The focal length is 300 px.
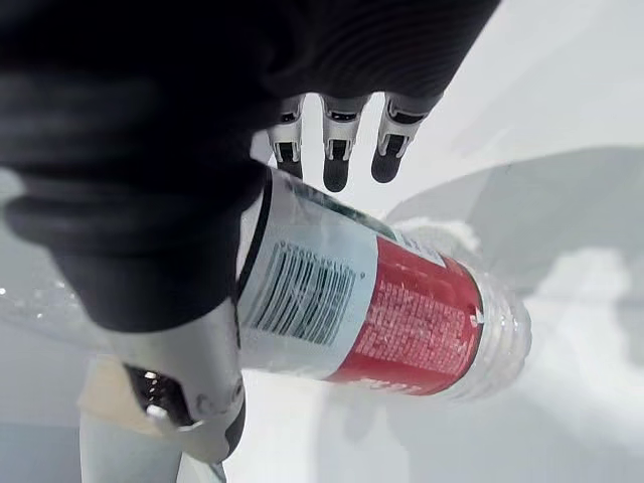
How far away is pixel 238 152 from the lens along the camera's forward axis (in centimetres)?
5.2

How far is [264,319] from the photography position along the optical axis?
0.268 ft

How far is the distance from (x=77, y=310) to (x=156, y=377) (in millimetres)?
33

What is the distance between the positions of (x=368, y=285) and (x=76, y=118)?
0.241 feet

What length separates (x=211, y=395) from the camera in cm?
7.0

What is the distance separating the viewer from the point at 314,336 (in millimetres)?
88

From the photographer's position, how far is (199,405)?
7.0cm

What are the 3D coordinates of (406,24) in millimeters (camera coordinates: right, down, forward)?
(16, -40, 53)

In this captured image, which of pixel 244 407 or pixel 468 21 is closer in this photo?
pixel 468 21

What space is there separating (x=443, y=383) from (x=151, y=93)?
0.428ft

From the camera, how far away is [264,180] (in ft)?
0.203

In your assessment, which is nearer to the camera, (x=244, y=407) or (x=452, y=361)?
(x=244, y=407)

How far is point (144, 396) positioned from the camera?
0.209ft

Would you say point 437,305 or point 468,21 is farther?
point 437,305

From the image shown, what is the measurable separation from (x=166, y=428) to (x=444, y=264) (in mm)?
91

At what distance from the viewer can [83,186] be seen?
4.5cm

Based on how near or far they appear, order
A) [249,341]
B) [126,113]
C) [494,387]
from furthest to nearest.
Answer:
[494,387]
[249,341]
[126,113]

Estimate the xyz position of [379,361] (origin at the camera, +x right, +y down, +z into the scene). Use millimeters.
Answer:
(21, 35, 97)

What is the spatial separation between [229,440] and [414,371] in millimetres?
63

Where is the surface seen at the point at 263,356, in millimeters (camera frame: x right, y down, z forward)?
(-15, 30, 88)

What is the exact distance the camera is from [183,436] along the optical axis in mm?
73

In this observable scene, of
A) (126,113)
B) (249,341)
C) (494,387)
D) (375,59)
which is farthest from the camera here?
(494,387)

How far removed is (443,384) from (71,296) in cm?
12.7
